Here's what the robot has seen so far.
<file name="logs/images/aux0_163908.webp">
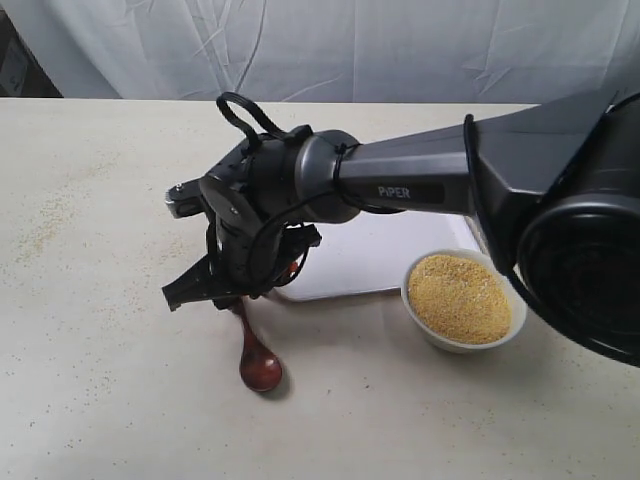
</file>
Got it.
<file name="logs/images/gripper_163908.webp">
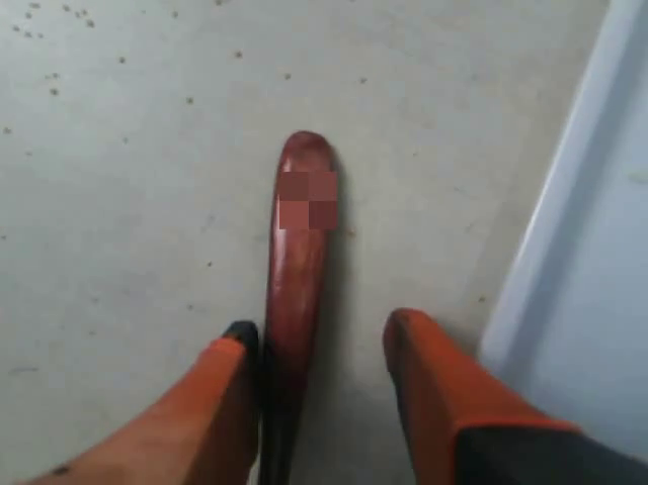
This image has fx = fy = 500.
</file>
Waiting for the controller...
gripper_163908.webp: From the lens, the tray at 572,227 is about twelve centimetres away.
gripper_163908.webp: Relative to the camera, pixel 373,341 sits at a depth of thirteen centimetres.
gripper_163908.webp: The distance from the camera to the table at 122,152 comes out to thirteen centimetres.
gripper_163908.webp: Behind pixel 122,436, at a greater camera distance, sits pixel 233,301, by five centimetres.
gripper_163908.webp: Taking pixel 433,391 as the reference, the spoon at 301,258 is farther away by two centimetres.
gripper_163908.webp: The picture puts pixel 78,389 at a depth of thirteen centimetres.
